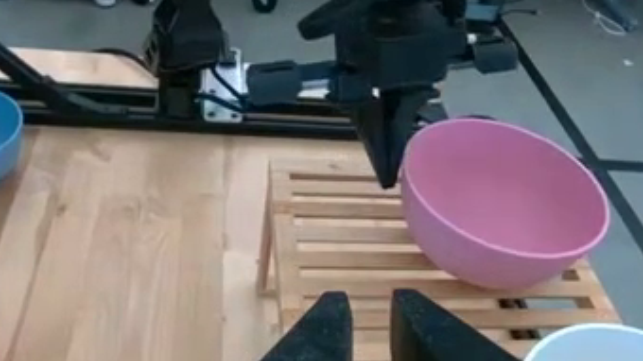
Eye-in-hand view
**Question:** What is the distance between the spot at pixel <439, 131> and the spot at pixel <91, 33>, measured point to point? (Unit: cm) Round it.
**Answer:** 254 cm

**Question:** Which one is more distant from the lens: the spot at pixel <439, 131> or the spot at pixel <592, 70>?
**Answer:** The spot at pixel <592, 70>

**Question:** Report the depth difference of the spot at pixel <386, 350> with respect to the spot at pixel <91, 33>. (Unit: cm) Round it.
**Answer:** -228 cm

